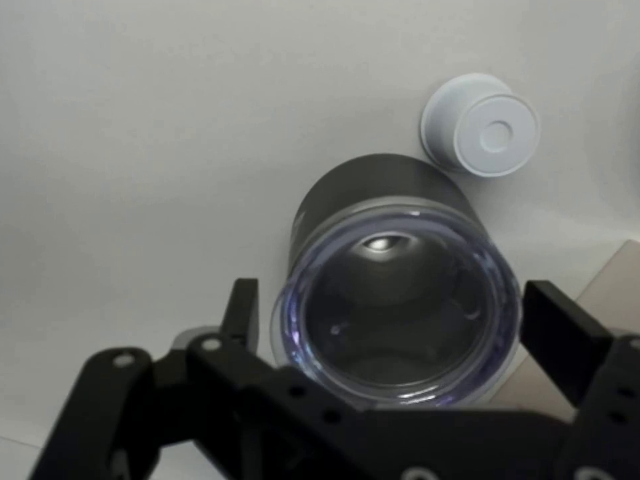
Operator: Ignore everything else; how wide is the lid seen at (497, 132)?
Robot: 36 millimetres
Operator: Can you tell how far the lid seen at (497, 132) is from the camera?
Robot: 212 millimetres
